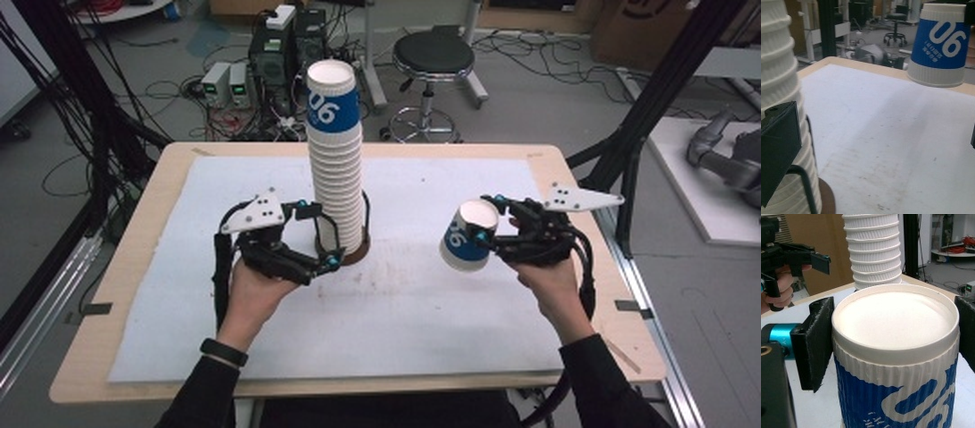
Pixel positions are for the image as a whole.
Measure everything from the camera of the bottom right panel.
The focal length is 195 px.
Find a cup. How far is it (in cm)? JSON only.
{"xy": [895, 361], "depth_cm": 7.3}
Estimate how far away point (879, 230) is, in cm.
25.0
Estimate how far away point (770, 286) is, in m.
0.227
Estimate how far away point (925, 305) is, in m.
0.101
